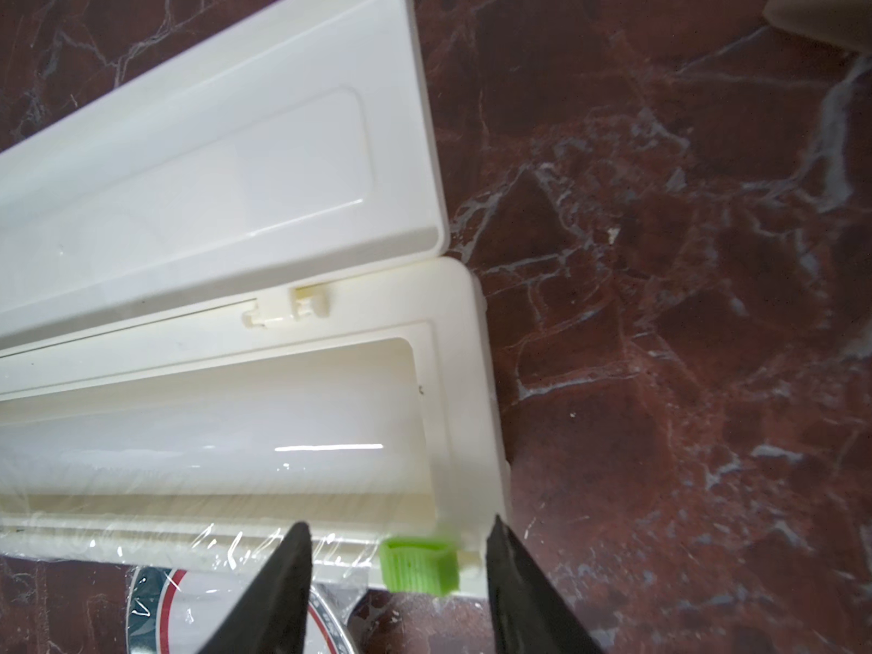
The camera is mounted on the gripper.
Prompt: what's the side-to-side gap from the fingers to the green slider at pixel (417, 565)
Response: right by 0.5 cm

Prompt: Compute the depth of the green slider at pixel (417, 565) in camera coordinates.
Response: 10.0 cm

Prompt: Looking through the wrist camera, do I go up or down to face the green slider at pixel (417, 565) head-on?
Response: down

